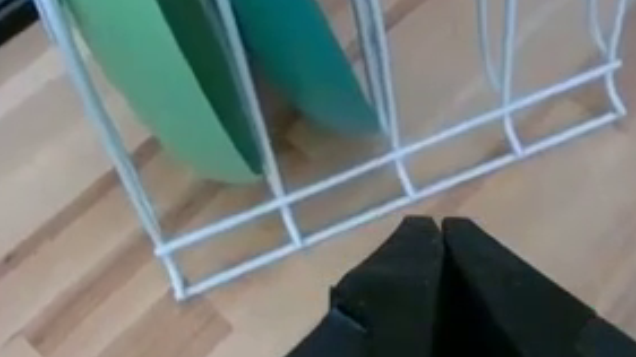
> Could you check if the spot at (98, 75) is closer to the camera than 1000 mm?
Yes
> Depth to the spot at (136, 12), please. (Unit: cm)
24.7
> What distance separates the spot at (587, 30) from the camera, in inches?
18.9
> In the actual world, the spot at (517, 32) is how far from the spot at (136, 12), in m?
0.311
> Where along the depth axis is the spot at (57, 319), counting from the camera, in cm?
42.3
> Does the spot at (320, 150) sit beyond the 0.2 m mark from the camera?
Yes
